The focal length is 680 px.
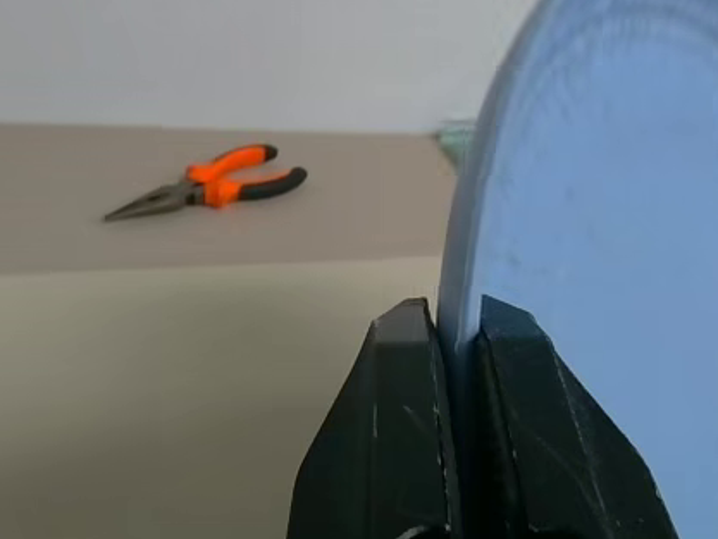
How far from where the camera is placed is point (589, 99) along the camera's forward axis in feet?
0.432

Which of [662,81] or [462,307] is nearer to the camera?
[462,307]

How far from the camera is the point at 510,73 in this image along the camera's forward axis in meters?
0.110

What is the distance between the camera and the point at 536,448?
0.218 ft

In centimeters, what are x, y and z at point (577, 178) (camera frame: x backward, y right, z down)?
(-12.8, 4.1, -1.7)

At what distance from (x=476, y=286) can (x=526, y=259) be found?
37mm

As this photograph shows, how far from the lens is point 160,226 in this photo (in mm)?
471

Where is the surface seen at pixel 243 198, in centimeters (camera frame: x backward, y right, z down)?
(-51.3, -8.5, -5.2)

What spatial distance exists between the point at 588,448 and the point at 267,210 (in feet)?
1.504

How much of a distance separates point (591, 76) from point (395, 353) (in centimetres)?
8.3

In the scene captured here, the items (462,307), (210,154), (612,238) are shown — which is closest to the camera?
(462,307)

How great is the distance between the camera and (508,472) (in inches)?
2.57

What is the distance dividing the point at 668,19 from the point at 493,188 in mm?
91

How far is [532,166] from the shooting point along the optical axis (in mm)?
119

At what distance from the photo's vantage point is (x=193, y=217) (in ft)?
1.594

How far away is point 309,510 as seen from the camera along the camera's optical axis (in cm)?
6.3

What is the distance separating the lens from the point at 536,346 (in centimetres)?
7.8

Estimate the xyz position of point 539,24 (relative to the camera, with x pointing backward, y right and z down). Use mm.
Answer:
(-118, 32, -43)

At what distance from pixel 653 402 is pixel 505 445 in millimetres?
84

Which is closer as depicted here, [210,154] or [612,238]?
[612,238]

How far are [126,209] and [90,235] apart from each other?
0.033 meters

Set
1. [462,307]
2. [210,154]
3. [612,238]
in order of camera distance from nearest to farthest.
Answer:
[462,307] → [612,238] → [210,154]
